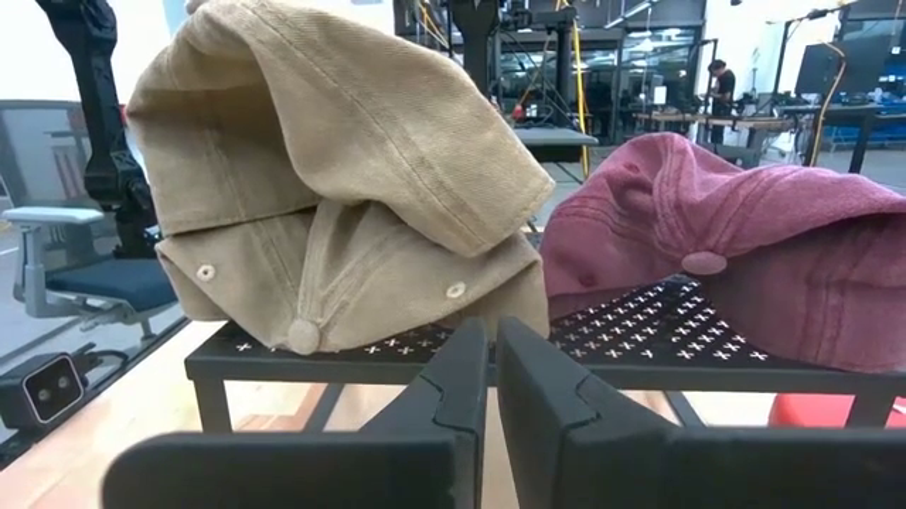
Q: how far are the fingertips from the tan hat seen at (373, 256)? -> 4.8 inches.
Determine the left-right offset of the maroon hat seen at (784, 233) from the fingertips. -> Right: 5.3 inches.
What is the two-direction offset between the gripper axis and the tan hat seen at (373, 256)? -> Left: 1.9 inches, then down: 0.8 inches.
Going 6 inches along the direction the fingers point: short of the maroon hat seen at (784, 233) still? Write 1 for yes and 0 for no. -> 0
